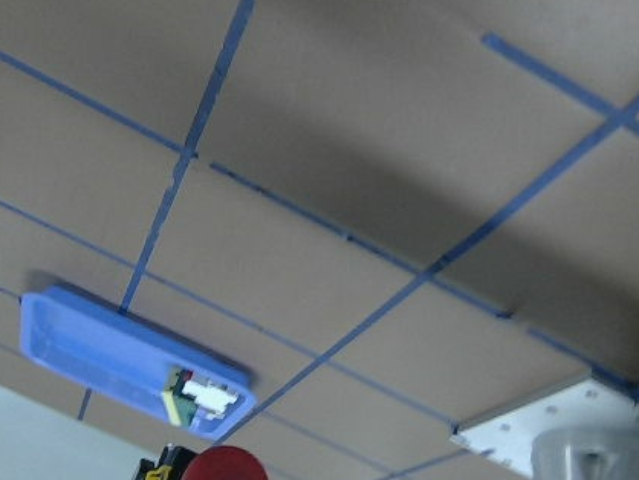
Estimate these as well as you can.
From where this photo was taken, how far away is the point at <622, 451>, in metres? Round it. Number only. 0.75
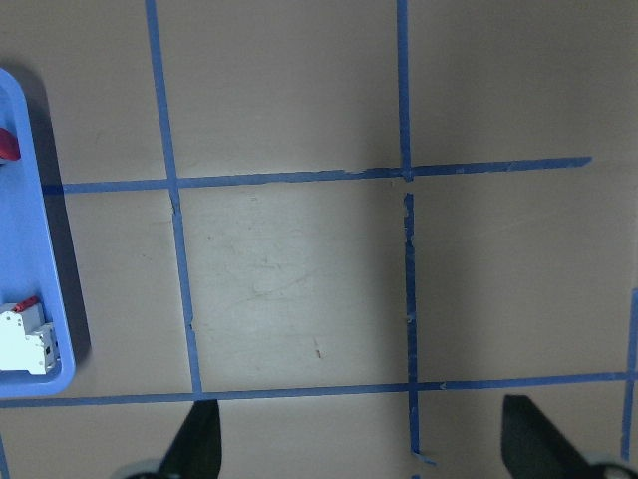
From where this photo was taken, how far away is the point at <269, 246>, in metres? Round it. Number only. 0.48
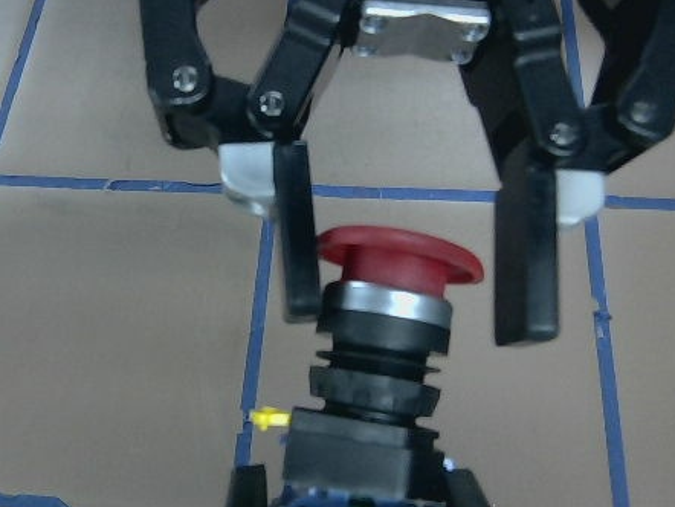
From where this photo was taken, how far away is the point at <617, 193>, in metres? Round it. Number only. 0.55
